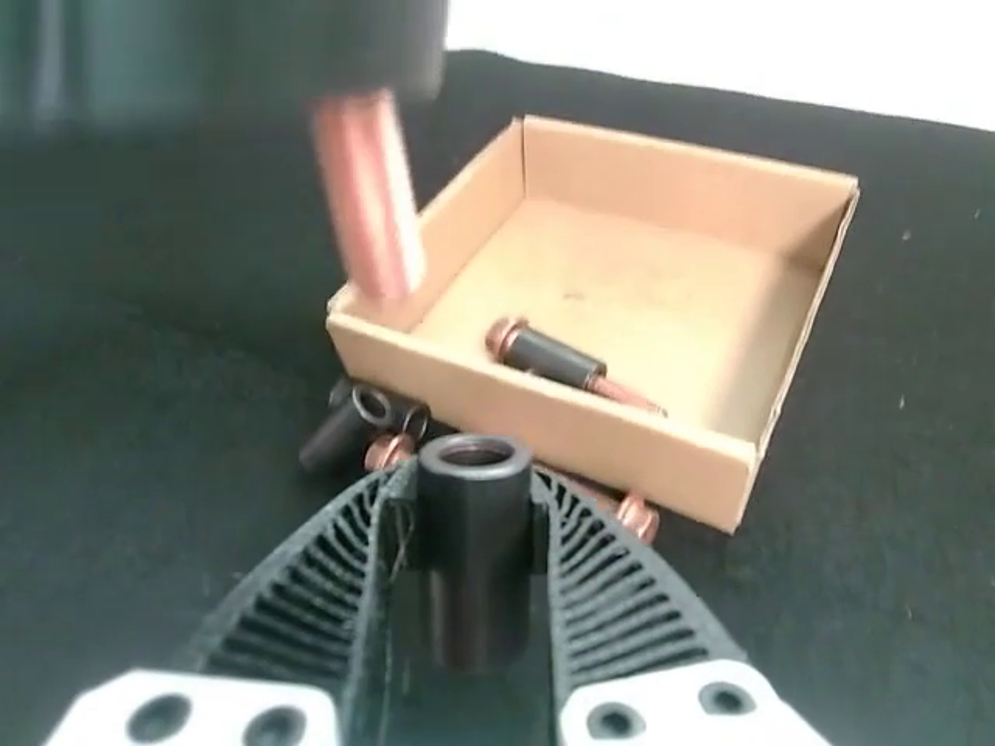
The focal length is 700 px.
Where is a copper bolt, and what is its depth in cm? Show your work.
Position in the image: (384, 446)
Endpoints: (365, 460), (411, 439)
Span in pixels = sqrt((411 - 365)**2 + (460 - 439)**2) = 51 px
Real span ~ 1.7 cm
Distance from the camera = focal length * real span / span in pixels = 700 * 1.7 / 51 = 23.3 cm
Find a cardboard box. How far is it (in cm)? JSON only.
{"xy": [675, 260], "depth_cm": 31.4}
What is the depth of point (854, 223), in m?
0.325
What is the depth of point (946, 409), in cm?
25.1
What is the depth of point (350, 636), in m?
0.089
